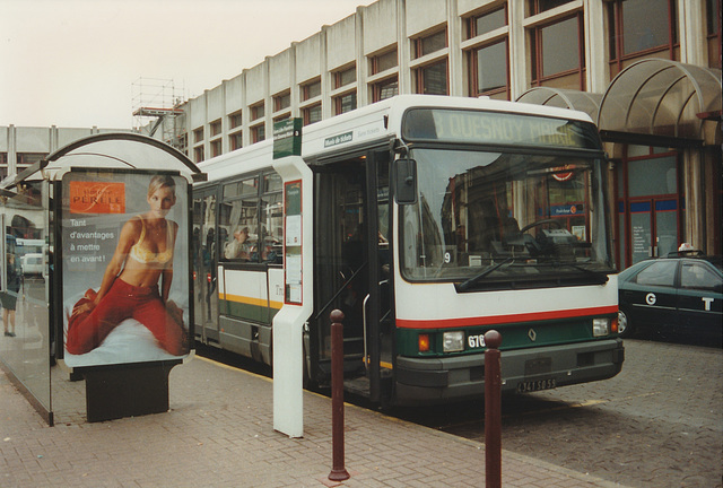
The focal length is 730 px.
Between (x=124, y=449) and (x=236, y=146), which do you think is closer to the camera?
(x=124, y=449)

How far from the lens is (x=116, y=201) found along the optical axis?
7.34 meters

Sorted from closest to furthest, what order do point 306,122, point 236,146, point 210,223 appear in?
point 210,223, point 306,122, point 236,146

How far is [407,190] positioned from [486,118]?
4.41ft

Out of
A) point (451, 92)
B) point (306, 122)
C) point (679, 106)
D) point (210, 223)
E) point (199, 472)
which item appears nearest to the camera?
point (199, 472)

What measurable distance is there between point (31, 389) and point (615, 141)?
1312 cm

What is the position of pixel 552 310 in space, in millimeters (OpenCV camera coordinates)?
(1868, 645, 7125)

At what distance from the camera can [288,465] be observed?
5617 millimetres

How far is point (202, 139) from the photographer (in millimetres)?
43344

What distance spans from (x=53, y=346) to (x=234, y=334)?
316 cm

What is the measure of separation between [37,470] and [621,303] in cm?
1103

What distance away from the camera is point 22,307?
864 cm

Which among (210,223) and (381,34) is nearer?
(210,223)

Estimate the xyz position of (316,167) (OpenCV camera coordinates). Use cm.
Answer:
(-50, -85, 813)

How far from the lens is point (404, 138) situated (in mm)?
6707

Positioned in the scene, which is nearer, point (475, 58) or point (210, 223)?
point (210, 223)

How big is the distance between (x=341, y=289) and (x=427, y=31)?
62.5 feet

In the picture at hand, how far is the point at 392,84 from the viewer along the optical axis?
2767 cm

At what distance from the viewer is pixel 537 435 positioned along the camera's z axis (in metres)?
6.88

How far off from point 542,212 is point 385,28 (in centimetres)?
2127

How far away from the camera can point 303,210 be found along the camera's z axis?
21.9 feet

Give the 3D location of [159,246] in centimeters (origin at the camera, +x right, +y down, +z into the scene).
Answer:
(-208, 3, 754)

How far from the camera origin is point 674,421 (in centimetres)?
738
